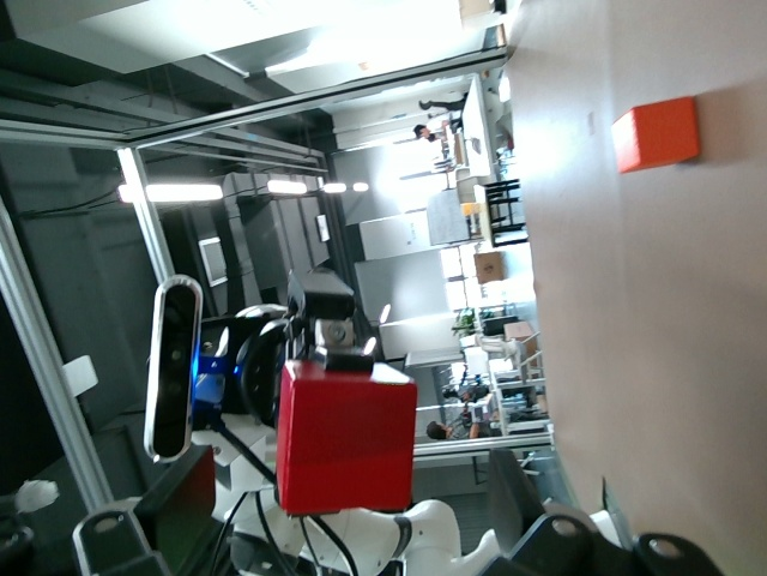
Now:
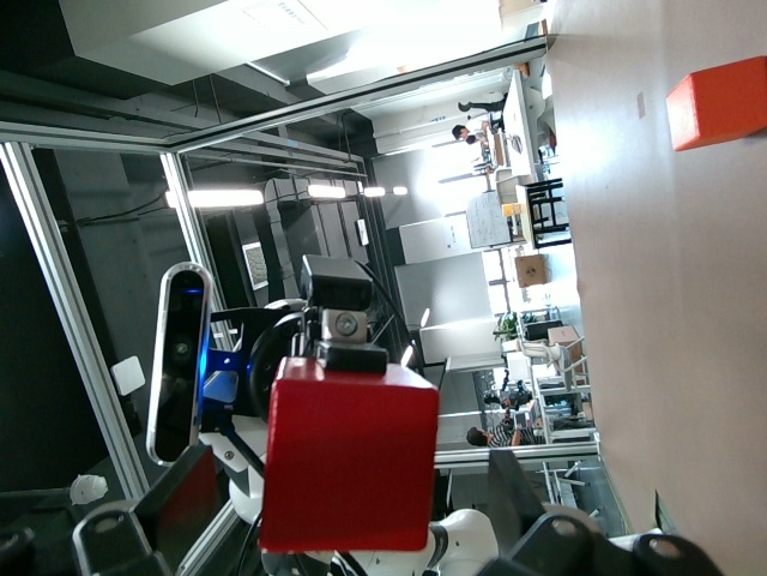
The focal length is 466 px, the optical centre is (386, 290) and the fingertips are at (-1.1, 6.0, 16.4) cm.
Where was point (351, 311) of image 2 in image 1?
[339, 321]
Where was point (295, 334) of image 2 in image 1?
[285, 340]
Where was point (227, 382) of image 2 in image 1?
[213, 384]
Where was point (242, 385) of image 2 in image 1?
[231, 386]
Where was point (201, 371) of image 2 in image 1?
[194, 375]
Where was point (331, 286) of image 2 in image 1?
[321, 300]
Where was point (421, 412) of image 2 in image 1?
[403, 405]
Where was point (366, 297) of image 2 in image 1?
[349, 308]
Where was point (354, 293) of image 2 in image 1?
[340, 305]
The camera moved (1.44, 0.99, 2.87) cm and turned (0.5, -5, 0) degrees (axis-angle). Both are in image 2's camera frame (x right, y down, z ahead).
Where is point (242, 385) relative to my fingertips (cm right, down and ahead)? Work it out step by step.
Same point in image 1: (231, 386)
Lens distortion: small
Corrected for the turn = (231, 386) rotated by (-0.5, 5, 0) degrees = (275, 388)
Disparity in x = 275 - 242 = 33 px
Pixels from centre = 275 - 386 = -111 px
Depth = (focal length · move right - pixels from centre · move ahead) / disparity = (466 · 1.44 - (-111) · 2.87) / 33 = (671.04 - (-318.57)) / 33 = 989.61 / 33 = 30.0 cm
Right of the camera = (x - centre x) · depth / focal length = (242 - 386) · 30.0 / 466 = -9.3 cm
Down from the camera = (y - centre y) · depth / focal length = (385 - 290) · 30.0 / 466 = 6.1 cm
From the fingertips = (right, down, depth) - fingertips = (-9.3, 6.1, 30.0) - (-1.1, 6.0, 16.4) = (-8.2, 0.1, 13.6) cm
Would closing now pinch that exact spot? no
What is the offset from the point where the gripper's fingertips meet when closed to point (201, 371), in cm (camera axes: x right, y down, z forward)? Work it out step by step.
Same point in image 1: (194, 375)
Lens distortion: small
Corrected for the turn = (194, 375) rotated by (-0.5, 5, 0) degrees = (240, 376)
Disparity in x = 240 - 201 = 39 px
Pixels from centre = 240 - 386 = -146 px
Depth = (focal length · move right - pixels from centre · move ahead) / disparity = (466 · 1.44 - (-146) · 2.87) / 39 = (671.04 - (-419.02)) / 39 = 1090.06 / 39 = 28.0 cm
Right of the camera = (x - centre x) · depth / focal length = (201 - 386) · 28.0 / 466 = -11.1 cm
Down from the camera = (y - centre y) · depth / focal length = (371 - 290) · 28.0 / 466 = 4.9 cm
From the fingertips = (right, down, depth) - fingertips = (-11.1, 4.9, 28.0) - (-1.1, 6.0, 16.4) = (-10.0, -1.1, 11.6) cm
Would closing now pinch that exact spot? no
